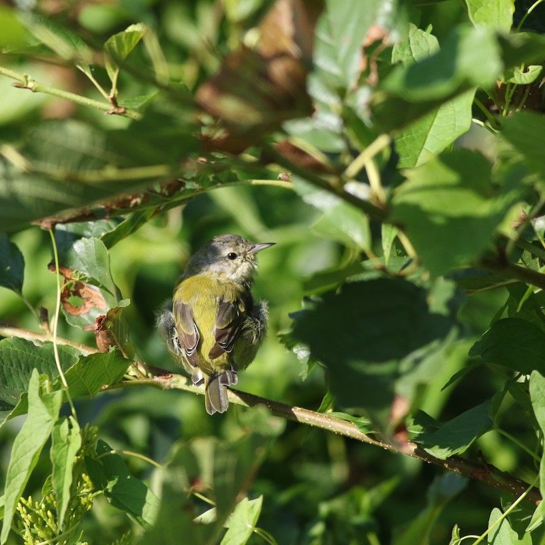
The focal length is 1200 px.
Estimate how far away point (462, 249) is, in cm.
50.2
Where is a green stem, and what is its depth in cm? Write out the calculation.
Pixel: (56, 325)
Edge pixels: (50, 229), (73, 418)
Span in pixels = √((73 − 50)² + (418 − 229)²) = 190 px
True span ≈ 11.0 cm
Depth = focal length × true span ÷ span in pixels = 1200 × 11.0 ÷ 190 = 69.5 cm
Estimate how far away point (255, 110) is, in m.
0.484
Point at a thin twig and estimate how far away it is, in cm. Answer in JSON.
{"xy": [32, 82], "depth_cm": 70.8}
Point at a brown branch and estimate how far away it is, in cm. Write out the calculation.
Pixel: (352, 432)
Edge pixels: (110, 386), (539, 491)
Span in pixels = √((539 − 110)² + (491 − 386)²) = 442 px
True span ≈ 25.2 cm
Depth = focal length × true span ÷ span in pixels = 1200 × 25.2 ÷ 442 = 68.4 cm
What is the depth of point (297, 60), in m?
0.485
